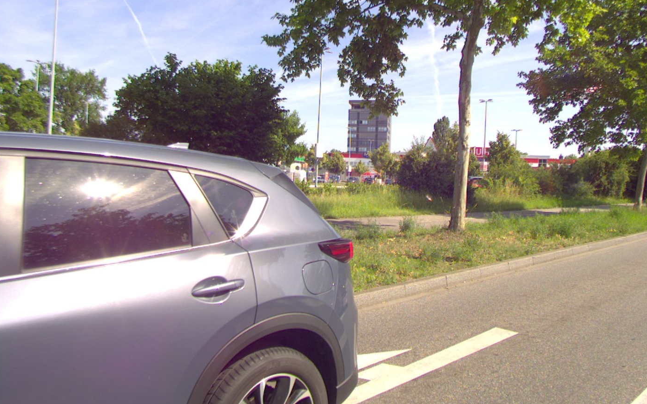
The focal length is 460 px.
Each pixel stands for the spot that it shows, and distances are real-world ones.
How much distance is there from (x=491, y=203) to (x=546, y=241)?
625 inches

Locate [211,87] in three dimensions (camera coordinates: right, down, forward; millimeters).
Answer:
(-3699, -3658, 15033)

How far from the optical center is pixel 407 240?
1047 centimetres

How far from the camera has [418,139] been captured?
24.9 m

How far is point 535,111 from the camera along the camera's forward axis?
20607mm

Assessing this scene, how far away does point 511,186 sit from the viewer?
91.3 feet

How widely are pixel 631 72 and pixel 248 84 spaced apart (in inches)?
563

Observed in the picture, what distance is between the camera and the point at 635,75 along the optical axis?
1757 cm

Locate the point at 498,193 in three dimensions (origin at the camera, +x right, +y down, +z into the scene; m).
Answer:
(9.94, -0.46, 26.55)

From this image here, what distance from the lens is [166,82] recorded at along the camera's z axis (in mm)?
13936

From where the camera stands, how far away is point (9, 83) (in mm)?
27958

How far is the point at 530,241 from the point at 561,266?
1.91 metres

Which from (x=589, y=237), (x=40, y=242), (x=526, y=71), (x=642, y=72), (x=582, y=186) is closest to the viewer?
(x=40, y=242)

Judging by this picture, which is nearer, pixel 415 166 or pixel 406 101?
pixel 406 101

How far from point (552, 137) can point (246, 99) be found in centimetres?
1680

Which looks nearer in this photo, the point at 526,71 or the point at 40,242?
the point at 40,242

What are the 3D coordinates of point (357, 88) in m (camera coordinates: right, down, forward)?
(1.00, -3.24, 13.61)

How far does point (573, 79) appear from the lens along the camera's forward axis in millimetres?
20720

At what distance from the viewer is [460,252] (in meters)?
8.31

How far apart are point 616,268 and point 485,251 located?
2378mm

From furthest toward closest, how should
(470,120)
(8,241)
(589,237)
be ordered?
(589,237), (470,120), (8,241)

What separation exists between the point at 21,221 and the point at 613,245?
44.1 feet

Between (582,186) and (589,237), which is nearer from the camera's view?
(589,237)
